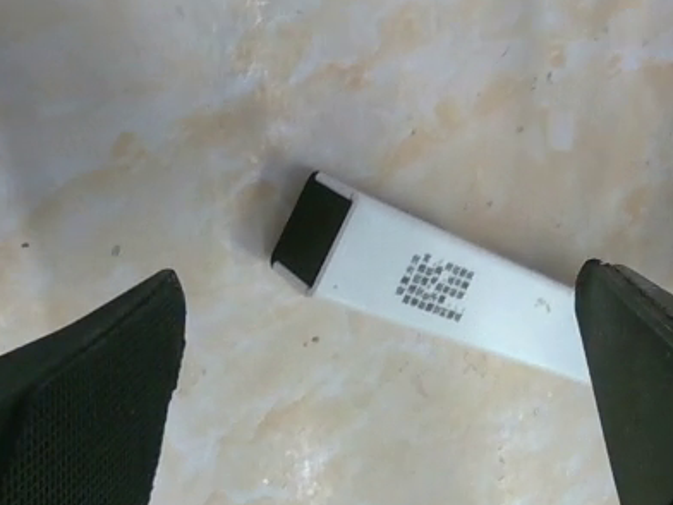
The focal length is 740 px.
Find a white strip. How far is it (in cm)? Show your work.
Pixel: (404, 272)
Edge pixels: (428, 332), (468, 243)
Apparent size = √((468 − 428)² + (332 − 243)²) = 98 px
Real size ≈ 2.8 cm
Depth = focal length × real size / apparent size = 740 × 2.8 / 98 = 21.1 cm
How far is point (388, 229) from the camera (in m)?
0.190
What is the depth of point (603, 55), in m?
0.252
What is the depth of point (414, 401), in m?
0.248
